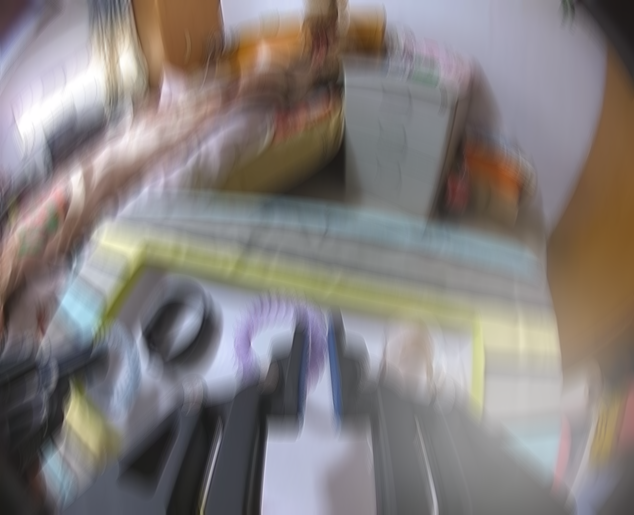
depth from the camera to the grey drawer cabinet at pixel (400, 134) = 69 cm
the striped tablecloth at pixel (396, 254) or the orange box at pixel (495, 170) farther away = the orange box
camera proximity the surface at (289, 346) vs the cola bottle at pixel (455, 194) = the surface at (289, 346)
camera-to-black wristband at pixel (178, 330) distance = 17 cm
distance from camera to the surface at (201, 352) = 16 cm
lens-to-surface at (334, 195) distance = 104 cm
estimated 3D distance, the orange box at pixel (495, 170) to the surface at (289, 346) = 102 cm
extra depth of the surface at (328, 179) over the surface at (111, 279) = 89 cm
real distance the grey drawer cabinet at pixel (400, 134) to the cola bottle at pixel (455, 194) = 31 cm
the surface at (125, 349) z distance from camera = 12 cm
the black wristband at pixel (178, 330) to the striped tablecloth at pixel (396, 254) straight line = 19 cm
